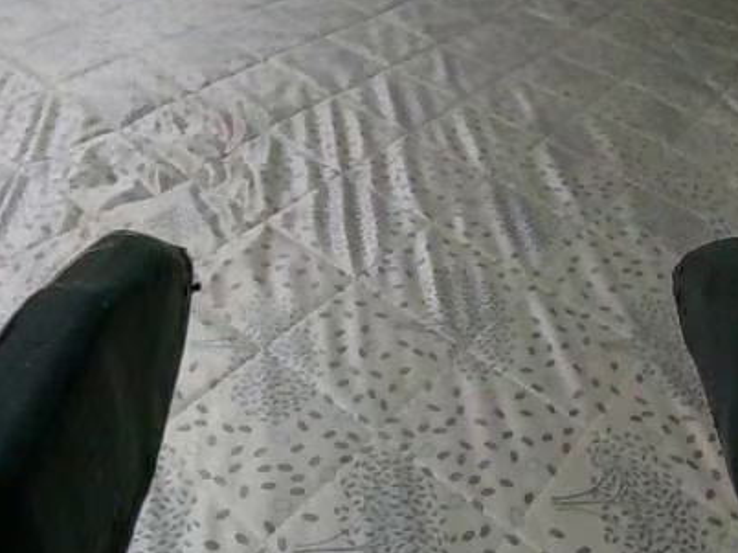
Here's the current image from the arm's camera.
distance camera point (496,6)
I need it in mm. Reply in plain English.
Close to 961 mm.
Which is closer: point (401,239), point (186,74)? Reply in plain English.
point (401,239)
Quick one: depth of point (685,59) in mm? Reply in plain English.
The camera is 916 mm from point (685,59).
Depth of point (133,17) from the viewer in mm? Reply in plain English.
Approximately 832 mm.
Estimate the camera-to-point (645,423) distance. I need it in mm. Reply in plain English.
Estimated at 512 mm.
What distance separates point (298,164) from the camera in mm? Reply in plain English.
It's 672 mm away.
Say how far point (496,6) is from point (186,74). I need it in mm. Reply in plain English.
It comes to 437 mm.
